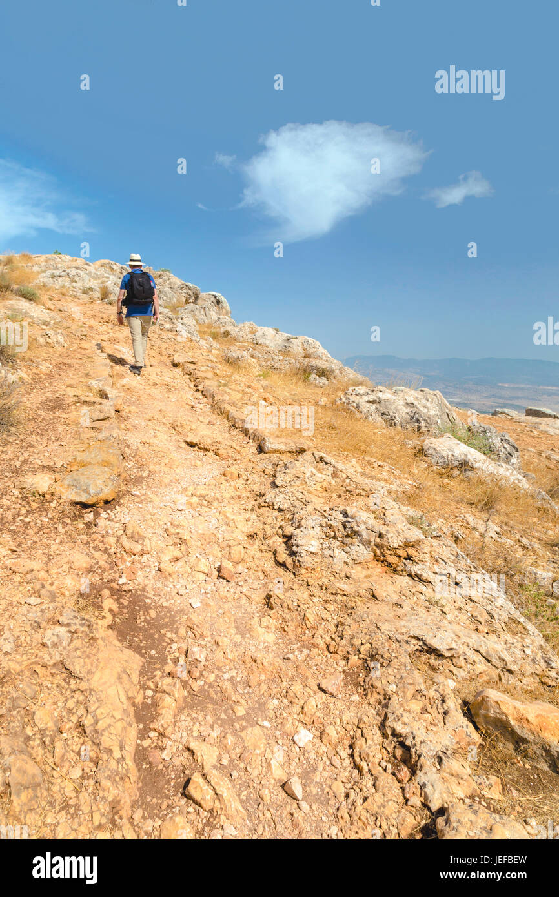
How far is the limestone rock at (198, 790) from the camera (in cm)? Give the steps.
Opposite edges: (187, 783), (214, 803)
True span ≈ 22.6 cm
Apparent span = sqrt((214 - 187)^2 + (803 - 783)^2) = 34 px
Focal length ≈ 370 px
Distance from the camera = focal length * true span / apparent span = 370 * 22.6 / 34 = 245.9 cm
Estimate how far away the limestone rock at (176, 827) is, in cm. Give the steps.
Opposite edges: (159, 835), (194, 834)
True span ≈ 21.8 cm
Apparent span = sqrt((194 - 159)^2 + (835 - 834)^2) = 35 px
Distance from the camera = focal length * true span / apparent span = 370 * 21.8 / 35 = 230.5 cm
